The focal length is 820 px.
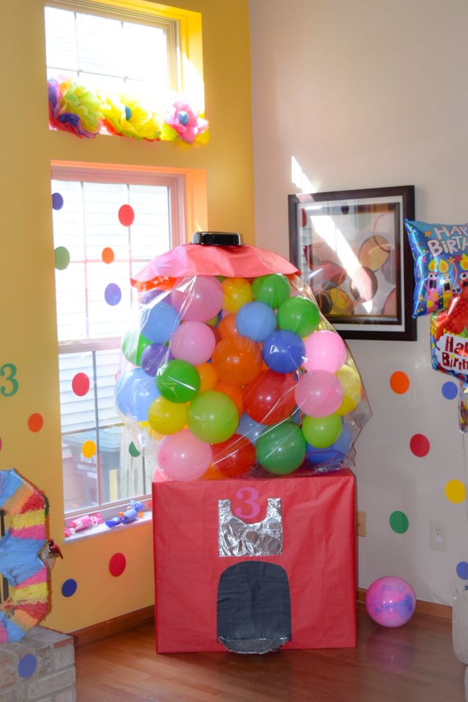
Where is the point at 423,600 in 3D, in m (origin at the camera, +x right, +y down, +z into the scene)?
(0.77, 1.02, 3.33)

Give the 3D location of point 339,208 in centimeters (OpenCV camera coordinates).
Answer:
(44, -59, 339)

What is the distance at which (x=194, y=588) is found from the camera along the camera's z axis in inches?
116

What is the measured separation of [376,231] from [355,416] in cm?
82

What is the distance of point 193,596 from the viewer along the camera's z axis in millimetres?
2949

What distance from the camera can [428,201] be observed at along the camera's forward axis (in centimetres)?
317

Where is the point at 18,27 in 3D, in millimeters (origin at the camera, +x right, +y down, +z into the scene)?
(-744, -1118, 2818)

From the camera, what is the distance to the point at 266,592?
2.93 metres

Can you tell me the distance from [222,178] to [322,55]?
0.66 meters

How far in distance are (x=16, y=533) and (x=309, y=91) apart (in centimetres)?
222

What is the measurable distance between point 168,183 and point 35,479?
53.8 inches

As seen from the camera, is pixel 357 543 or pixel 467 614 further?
pixel 357 543

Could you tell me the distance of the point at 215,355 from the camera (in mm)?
2756

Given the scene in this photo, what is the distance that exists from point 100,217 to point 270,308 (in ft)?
2.89

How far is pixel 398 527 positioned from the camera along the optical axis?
133 inches

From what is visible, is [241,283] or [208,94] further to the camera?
[208,94]

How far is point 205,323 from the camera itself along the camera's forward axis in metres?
2.85

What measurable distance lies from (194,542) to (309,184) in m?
1.58

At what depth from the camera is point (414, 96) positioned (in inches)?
124

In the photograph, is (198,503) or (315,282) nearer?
(198,503)

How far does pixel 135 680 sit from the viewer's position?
9.21ft
